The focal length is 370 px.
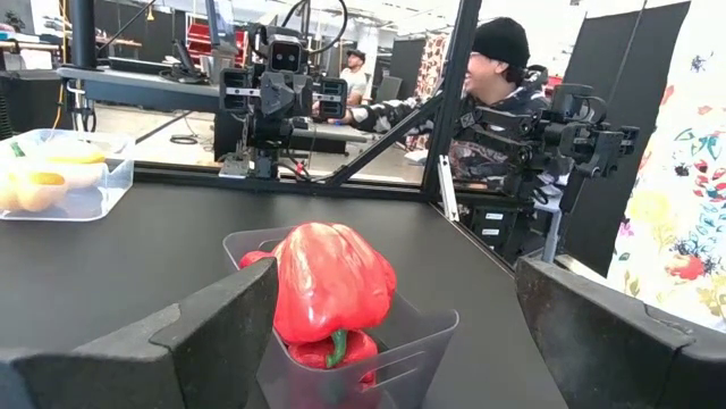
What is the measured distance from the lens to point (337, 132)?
115.1 cm

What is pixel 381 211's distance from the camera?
2.376 ft

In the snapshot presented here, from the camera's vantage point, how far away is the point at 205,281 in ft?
1.36

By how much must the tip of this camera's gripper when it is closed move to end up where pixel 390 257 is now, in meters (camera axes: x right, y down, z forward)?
(0.027, 0.055, 0.440)

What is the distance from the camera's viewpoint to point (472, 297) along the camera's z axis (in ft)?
1.56

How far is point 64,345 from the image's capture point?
29.7 centimetres

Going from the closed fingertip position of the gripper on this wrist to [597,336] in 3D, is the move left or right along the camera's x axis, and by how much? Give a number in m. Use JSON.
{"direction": "right", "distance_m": 0.037}

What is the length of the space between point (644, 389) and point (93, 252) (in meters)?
0.52

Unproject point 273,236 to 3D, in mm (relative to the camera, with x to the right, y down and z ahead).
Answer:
(-93, 29, 371)

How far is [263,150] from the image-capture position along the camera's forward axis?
71.5cm

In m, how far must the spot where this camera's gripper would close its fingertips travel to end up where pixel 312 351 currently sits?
0.16

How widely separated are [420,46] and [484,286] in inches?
196.52

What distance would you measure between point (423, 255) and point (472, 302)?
0.13 m

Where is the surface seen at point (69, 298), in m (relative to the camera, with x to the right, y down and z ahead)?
(-0.286, 0.087, 0.350)

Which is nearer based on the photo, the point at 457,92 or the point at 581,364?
the point at 581,364

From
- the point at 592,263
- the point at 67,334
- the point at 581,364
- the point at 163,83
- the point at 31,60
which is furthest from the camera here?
the point at 31,60

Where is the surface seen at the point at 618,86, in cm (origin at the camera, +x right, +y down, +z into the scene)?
(169.8, -81.0, 244.2)

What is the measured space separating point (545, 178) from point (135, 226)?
2.826 feet

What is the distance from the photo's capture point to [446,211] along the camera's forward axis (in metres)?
0.76

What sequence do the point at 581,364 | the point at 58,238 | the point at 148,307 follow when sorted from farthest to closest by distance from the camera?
the point at 58,238, the point at 148,307, the point at 581,364

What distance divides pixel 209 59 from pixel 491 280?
1.08 meters

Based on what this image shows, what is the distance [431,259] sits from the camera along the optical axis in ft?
1.84

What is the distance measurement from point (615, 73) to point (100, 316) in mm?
3070

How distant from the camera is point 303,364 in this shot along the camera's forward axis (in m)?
0.24

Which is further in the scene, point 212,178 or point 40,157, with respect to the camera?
point 212,178

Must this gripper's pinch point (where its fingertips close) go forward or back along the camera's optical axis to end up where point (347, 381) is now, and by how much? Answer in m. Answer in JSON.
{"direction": "forward", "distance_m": 0.123}

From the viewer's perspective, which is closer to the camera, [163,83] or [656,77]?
[163,83]
